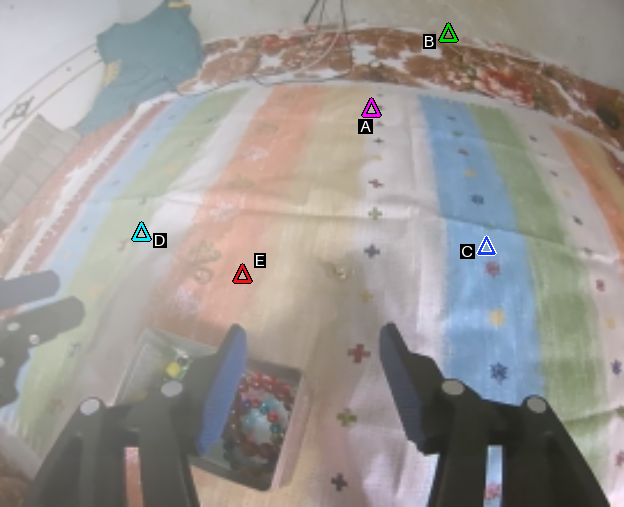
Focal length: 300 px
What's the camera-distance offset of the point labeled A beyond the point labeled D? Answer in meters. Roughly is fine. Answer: roughly 0.14 m
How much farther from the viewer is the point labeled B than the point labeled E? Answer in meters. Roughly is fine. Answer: roughly 0.34 m
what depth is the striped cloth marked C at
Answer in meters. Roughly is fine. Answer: roughly 0.30 m
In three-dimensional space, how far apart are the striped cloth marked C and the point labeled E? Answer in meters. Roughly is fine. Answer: roughly 0.28 m
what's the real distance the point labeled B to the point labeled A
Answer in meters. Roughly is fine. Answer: roughly 0.54 m
